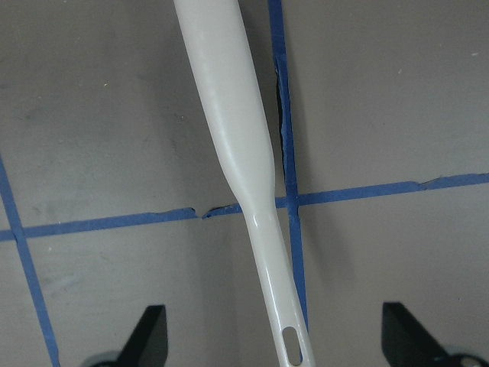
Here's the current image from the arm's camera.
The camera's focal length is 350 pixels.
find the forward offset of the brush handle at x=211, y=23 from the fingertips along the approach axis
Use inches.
2.8 in
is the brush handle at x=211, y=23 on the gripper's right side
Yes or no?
No
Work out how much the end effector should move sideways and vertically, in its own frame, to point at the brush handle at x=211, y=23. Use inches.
Left: 1.3 in and up: 6.0 in
